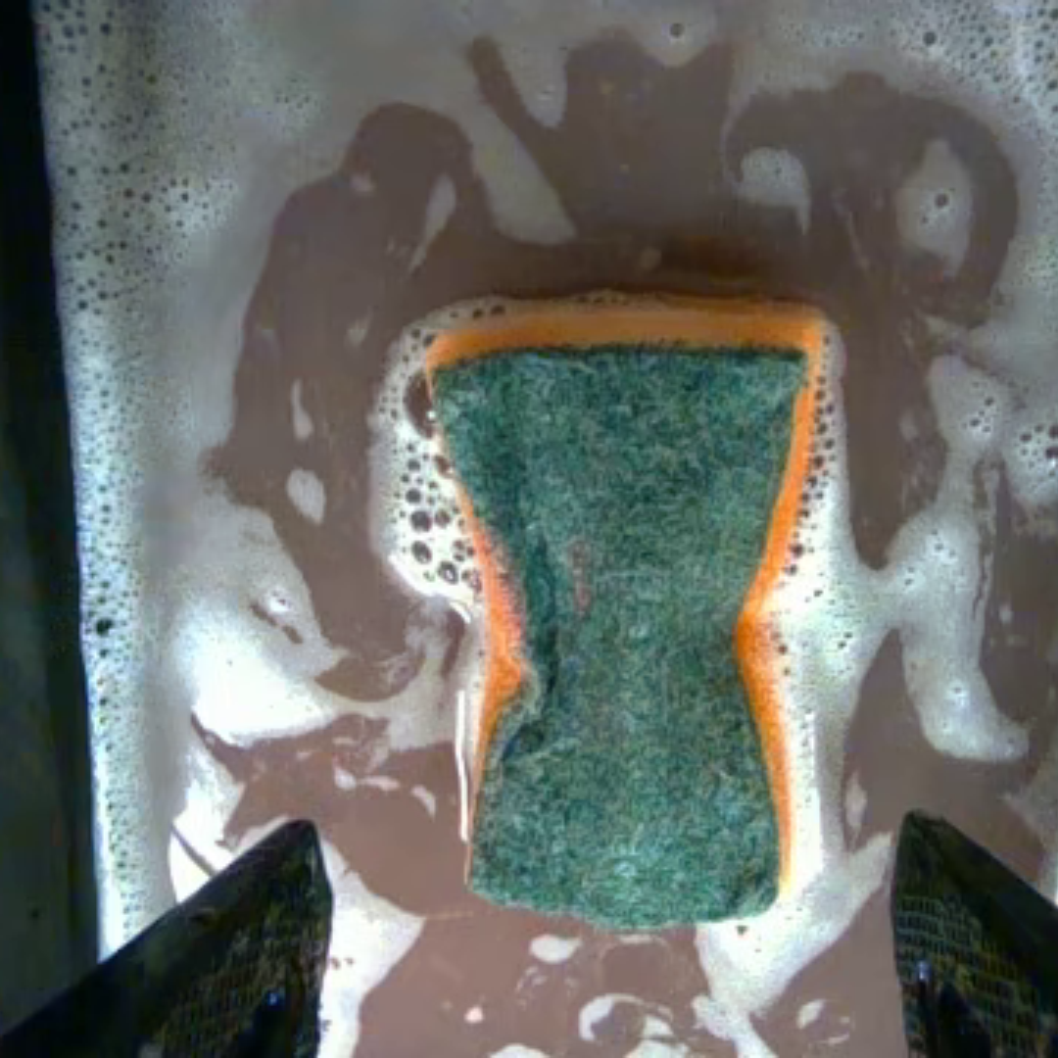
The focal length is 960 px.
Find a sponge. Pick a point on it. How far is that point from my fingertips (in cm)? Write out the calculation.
Where the fingertips would meet: at (608, 869), depth ≈ 9.5 cm
Sponge: at (630, 407), depth ≈ 12.6 cm
Forward = object depth - fingertip depth = 12.6 - 9.5 = 3.1 cm
Right of the fingertips ≈ 0.3 cm
Down from the fingertips ≈ -5.0 cm
Distance = √(forward² + right² + down²) = √(3.1² + 0.3² + (-5.0)²) = 5.9 cm
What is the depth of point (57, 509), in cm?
16.0
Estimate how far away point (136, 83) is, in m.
0.143
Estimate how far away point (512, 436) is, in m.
0.129
